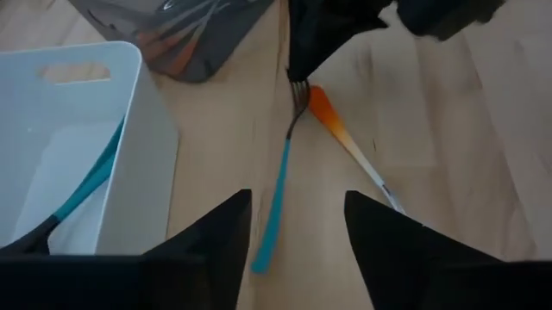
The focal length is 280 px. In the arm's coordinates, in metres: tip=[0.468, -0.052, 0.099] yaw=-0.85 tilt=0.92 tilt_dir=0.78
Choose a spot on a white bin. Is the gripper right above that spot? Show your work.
White bin: pixel (152, 164)
Going straight down, the gripper lands at: (304, 260)
Offset right in the image ~ -0.097 m
Offset up in the image ~ 0.052 m
Image right, in the arm's axes = (cos(yaw), sin(yaw)) = (cos(-0.85), sin(-0.85)) = (0.660, -0.751)
Image up, in the arm's axes = (-sin(yaw), cos(yaw)) = (0.751, 0.660)
Move = offset right * image right + offset up * image up = -0.097 * (0.660, -0.751) + 0.052 * (0.751, 0.660) = (-0.025, 0.107) m
Goal = tip + move = (0.468, -0.052) + (-0.025, 0.107) = (0.443, 0.055) m
Length of the move = sqrt((-0.025)**2 + 0.107**2) = 0.110 m
Lined up (within 0.02 m)? 0.110 >= 0.02, so no
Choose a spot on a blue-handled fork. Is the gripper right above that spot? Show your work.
Blue-handled fork: pixel (278, 194)
Going straight down, the gripper lands at: (304, 260)
Offset right in the image ~ -0.017 m
Offset up in the image ~ 0.048 m
Image right, in the arm's axes = (cos(yaw), sin(yaw)) = (cos(-0.85), sin(-0.85)) = (0.660, -0.751)
Image up, in the arm's axes = (-sin(yaw), cos(yaw)) = (0.751, 0.660)
Move = offset right * image right + offset up * image up = -0.017 * (0.660, -0.751) + 0.048 * (0.751, 0.660) = (0.025, 0.044) m
Goal = tip + move = (0.468, -0.052) + (0.025, 0.044) = (0.493, -0.008) m
Length of the move = sqrt(0.025**2 + 0.044**2) = 0.051 m
Lined up (within 0.02 m)? 0.051 >= 0.02, so no
